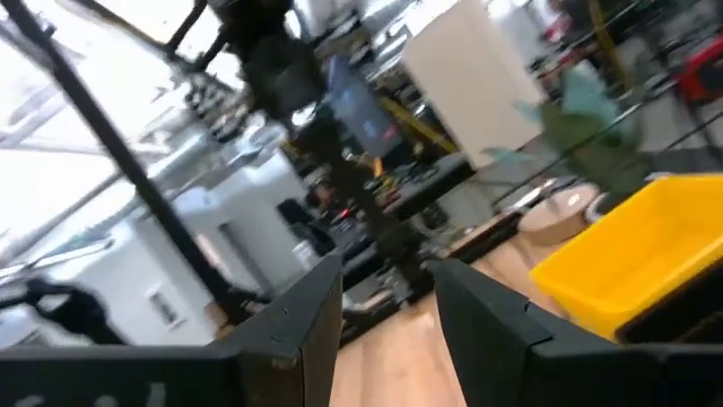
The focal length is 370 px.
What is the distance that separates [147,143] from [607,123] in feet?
15.14

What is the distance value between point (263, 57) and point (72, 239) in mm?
4921

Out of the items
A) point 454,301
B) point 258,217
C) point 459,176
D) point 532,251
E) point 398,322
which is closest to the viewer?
point 454,301

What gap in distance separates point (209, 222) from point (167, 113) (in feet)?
5.34

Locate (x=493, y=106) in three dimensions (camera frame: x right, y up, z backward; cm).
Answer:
(21.3, 15.7, -57.9)

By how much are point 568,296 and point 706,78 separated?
13.294 feet

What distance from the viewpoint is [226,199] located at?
4.98 metres

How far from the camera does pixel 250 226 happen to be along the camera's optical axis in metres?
5.12

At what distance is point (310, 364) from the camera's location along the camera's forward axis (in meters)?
0.06

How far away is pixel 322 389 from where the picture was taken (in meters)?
0.07

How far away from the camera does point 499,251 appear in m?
0.72

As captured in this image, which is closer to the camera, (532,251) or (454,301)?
(454,301)

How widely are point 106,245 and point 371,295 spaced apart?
4.40m

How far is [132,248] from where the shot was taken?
4.33 m

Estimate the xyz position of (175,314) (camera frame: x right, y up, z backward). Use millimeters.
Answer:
(-2241, -1335, -4456)

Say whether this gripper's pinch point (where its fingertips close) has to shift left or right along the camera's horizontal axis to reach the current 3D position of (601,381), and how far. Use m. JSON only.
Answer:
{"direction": "right", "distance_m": 0.020}

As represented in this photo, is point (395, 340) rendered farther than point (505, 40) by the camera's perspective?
Yes

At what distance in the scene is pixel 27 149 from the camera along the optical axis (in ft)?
10.28

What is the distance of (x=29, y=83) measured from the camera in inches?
111.73

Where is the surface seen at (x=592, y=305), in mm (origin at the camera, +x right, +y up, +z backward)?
(154, -66, -239)

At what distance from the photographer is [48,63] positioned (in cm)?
69.4

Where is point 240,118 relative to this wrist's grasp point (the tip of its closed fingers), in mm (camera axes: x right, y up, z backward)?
(-122, 101, -235)

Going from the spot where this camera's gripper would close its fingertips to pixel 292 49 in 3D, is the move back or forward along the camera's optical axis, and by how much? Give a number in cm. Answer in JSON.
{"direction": "forward", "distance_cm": 21.5}

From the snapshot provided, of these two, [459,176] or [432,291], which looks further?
[459,176]

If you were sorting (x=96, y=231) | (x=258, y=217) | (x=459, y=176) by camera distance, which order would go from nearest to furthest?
(x=459, y=176), (x=96, y=231), (x=258, y=217)

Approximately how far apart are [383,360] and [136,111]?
3.97 meters

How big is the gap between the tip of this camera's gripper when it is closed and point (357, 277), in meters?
1.06
